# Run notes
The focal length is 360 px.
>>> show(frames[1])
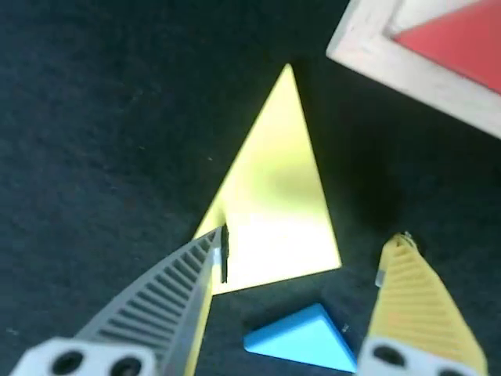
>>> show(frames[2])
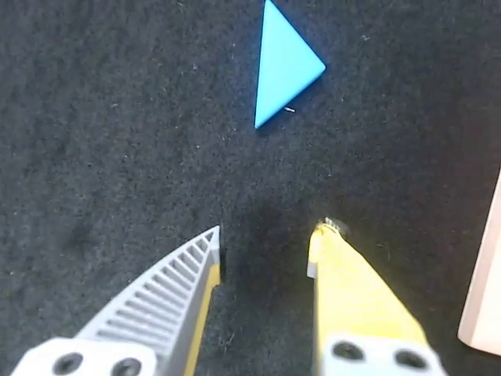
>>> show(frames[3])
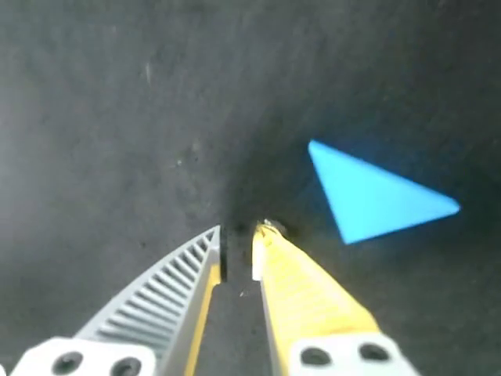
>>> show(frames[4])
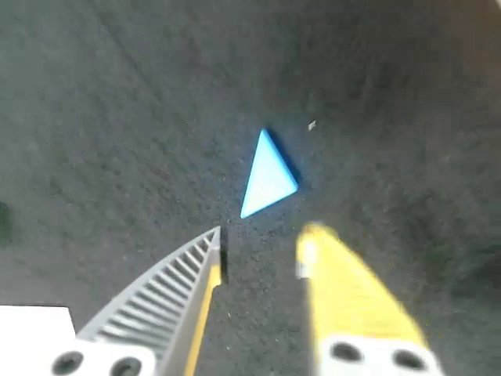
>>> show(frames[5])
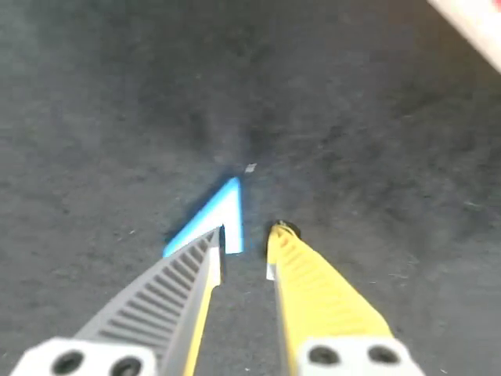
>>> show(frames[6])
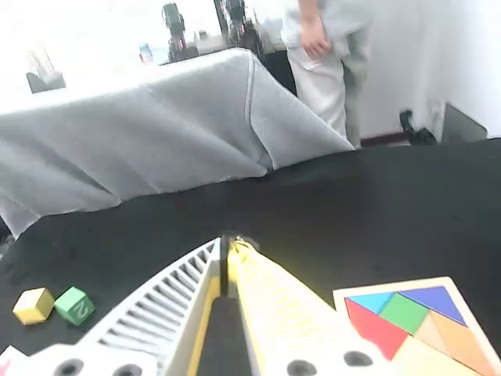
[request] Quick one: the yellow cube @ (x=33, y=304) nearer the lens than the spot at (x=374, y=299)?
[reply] no
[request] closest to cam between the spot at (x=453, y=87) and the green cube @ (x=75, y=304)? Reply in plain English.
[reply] The green cube @ (x=75, y=304).
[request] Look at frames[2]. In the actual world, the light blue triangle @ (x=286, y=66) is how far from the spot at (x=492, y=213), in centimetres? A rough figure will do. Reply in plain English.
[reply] 10 centimetres or so.
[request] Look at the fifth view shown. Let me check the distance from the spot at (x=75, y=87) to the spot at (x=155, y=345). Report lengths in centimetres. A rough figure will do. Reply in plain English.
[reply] They're about 9 centimetres apart.
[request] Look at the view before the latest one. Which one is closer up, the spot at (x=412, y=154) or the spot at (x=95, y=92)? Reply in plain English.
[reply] That's the spot at (x=95, y=92).
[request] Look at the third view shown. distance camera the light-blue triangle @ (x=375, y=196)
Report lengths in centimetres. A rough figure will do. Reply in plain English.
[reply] Somewhere near 12 centimetres.
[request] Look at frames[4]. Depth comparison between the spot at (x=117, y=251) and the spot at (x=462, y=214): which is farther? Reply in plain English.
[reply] The spot at (x=117, y=251), by depth.
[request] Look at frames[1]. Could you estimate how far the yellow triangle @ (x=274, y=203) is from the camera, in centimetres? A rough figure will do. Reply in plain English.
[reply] Maybe 11 centimetres.
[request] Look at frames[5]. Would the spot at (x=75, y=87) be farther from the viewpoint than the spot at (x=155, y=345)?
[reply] yes
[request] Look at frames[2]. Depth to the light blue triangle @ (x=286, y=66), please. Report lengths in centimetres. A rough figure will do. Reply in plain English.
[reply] Around 14 centimetres.
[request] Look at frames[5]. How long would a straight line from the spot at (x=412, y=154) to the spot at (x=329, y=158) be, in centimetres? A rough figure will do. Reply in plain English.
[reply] Roughly 4 centimetres in a straight line.
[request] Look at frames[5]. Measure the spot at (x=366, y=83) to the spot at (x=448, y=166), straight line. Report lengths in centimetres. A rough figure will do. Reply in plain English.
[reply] The distance is about 6 centimetres.
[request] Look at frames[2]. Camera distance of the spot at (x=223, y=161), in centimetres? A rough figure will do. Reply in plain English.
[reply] Close to 14 centimetres.
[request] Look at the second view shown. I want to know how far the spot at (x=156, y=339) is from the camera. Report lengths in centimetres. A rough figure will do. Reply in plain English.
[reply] I'd say 8 centimetres.
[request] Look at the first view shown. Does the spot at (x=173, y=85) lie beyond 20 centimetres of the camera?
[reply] no
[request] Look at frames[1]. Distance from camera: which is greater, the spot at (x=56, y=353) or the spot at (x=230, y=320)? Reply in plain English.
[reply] The farther one is the spot at (x=230, y=320).
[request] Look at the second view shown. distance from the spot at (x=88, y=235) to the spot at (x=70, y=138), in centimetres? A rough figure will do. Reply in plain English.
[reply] Roughly 4 centimetres in a straight line.
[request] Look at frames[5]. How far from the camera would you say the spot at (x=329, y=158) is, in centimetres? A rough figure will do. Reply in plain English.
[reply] Close to 15 centimetres.
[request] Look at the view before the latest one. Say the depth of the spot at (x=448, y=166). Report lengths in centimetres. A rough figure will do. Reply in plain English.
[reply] Approximately 16 centimetres.
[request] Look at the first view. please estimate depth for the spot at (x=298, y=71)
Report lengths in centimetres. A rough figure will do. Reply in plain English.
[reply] Around 10 centimetres.
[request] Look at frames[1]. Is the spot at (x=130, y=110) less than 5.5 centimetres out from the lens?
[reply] no
